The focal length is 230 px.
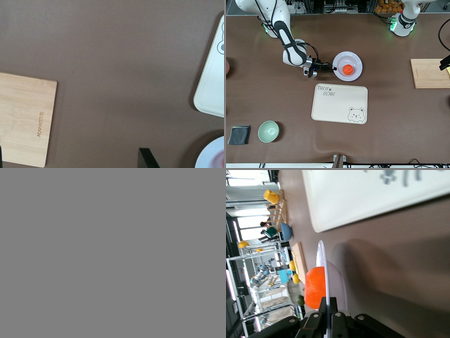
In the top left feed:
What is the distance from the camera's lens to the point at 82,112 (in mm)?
604

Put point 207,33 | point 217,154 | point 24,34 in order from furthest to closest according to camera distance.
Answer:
point 217,154 > point 207,33 > point 24,34

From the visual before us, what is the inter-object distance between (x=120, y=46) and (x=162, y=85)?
14.8 centimetres

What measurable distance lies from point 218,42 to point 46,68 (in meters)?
0.43

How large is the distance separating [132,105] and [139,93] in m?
0.04

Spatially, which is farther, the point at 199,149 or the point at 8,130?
the point at 199,149

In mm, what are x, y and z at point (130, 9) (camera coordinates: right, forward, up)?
(45, 564, 182)

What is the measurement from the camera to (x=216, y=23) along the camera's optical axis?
0.59 meters

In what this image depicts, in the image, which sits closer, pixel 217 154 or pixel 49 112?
pixel 49 112

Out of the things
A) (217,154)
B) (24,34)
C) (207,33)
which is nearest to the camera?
(24,34)

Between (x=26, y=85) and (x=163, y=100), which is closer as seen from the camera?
(x=26, y=85)

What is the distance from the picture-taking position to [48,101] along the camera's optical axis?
57.6cm

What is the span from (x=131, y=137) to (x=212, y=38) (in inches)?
12.80

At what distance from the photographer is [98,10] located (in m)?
0.56

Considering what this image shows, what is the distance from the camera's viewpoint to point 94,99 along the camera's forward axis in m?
0.60

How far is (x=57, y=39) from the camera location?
559 mm

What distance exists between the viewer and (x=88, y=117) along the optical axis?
0.61 meters

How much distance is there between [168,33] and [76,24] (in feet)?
0.76

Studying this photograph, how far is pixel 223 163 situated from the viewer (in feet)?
2.15

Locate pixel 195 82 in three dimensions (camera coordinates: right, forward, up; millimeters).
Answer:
(210, 618, 3)

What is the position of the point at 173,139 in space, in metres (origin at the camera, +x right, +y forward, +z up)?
(0.162, 0.646, -0.146)

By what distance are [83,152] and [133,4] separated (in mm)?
406

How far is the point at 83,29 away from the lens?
56.1 cm
